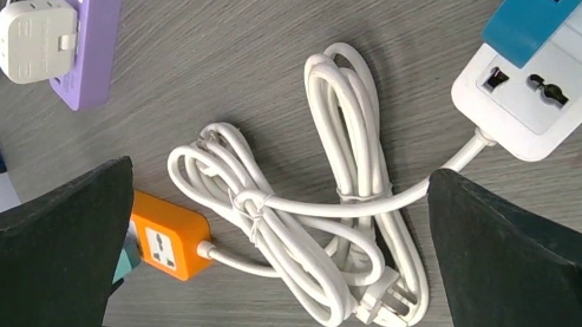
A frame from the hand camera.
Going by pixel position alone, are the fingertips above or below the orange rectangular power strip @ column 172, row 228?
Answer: In the camera image, the fingertips are above the orange rectangular power strip @ column 172, row 228.
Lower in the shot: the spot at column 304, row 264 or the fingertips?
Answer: In the shot, the spot at column 304, row 264 appears lower than the fingertips.
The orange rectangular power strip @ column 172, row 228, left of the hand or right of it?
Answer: From what I can see, left.
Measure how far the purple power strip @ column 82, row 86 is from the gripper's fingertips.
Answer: I estimate 34.4 centimeters.
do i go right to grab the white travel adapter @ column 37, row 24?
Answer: No.
